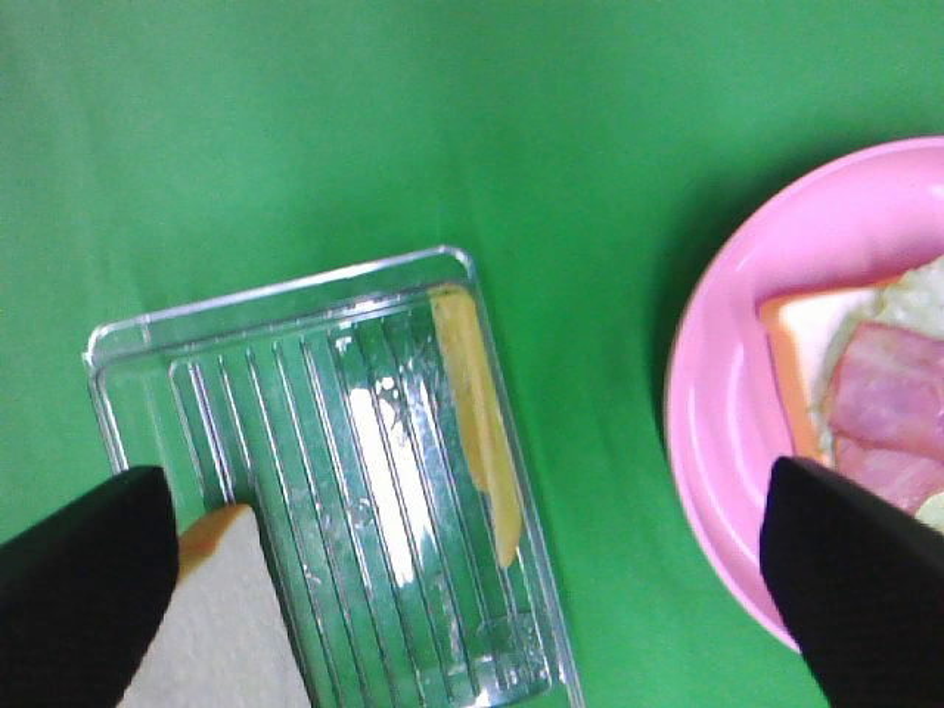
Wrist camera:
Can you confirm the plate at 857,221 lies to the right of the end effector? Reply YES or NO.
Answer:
YES.
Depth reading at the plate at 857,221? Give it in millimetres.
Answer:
286 mm.
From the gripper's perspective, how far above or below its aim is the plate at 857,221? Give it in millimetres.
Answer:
Up 7 mm.
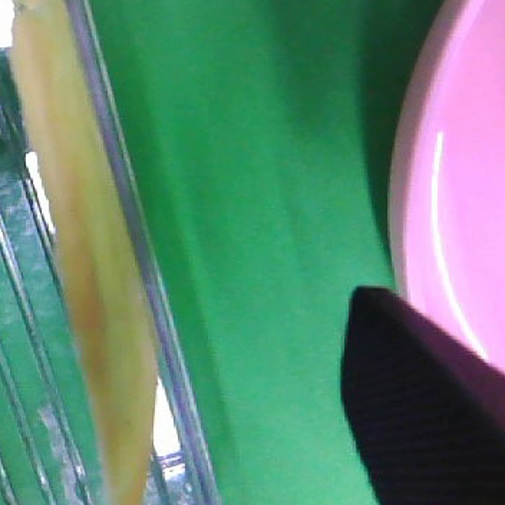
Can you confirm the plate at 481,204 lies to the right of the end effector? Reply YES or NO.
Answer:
YES.
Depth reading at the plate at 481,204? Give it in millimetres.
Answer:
188 mm.
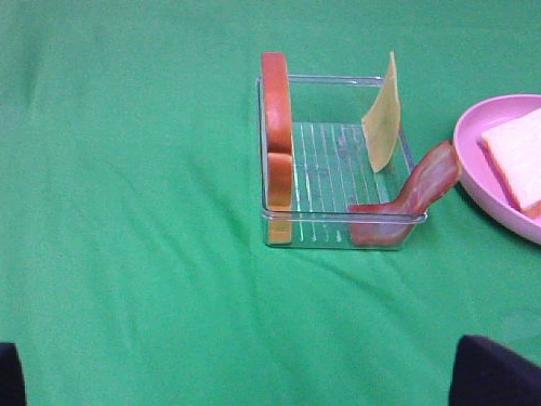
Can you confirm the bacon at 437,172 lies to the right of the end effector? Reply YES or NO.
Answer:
YES.
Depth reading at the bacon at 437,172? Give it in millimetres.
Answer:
417 mm.
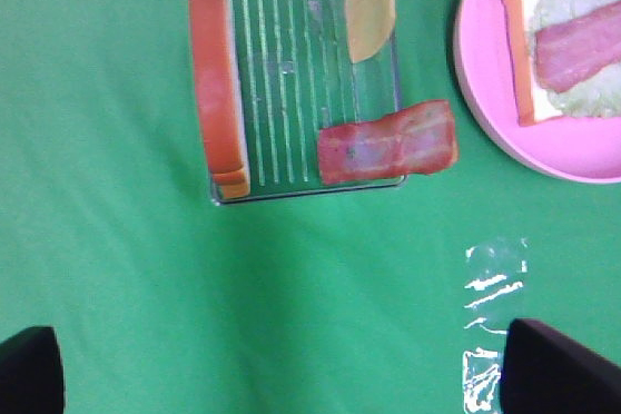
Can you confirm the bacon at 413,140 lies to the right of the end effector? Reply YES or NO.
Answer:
YES.
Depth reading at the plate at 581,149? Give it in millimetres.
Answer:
427 mm.
